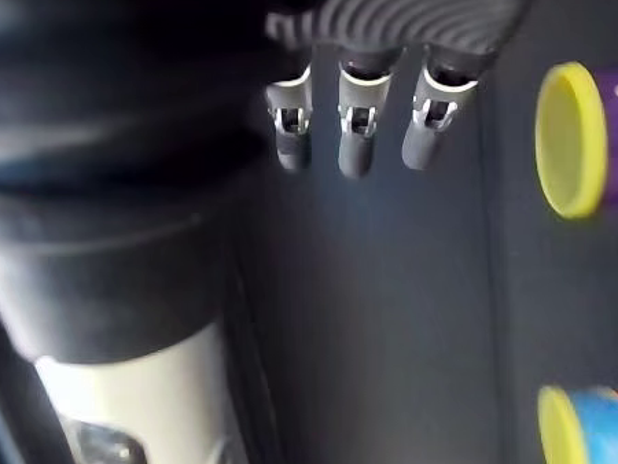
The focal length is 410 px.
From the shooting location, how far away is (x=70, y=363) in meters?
0.061

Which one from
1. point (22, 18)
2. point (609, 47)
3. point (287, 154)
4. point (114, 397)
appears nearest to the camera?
point (22, 18)

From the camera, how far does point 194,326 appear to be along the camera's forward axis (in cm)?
6.5

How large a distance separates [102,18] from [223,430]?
7.0 centimetres

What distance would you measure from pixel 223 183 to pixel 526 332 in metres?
0.406

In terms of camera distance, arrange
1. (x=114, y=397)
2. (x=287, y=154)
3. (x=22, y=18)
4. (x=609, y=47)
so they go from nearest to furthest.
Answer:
1. (x=22, y=18)
2. (x=114, y=397)
3. (x=287, y=154)
4. (x=609, y=47)

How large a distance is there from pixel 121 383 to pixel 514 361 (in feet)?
1.347

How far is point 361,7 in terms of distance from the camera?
6.8 centimetres

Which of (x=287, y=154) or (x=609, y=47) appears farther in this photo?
(x=609, y=47)

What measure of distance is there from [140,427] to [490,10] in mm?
91

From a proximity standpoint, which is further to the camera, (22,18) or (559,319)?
(559,319)

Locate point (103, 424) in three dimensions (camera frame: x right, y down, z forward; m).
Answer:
(-0.033, 0.031, 0.066)

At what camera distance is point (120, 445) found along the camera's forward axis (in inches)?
2.67

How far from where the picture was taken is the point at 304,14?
0.064m

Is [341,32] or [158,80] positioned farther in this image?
[341,32]

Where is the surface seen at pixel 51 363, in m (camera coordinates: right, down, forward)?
(-0.039, 0.020, 0.061)

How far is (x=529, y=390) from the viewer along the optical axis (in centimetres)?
39.8

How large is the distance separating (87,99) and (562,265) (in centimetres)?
41.5

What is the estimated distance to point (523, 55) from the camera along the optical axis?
356mm

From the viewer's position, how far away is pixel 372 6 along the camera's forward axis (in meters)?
0.068

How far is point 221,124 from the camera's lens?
0.054 metres

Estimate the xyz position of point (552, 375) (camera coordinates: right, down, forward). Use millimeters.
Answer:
(230, 136, 392)

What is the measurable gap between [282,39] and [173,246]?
0.035 meters
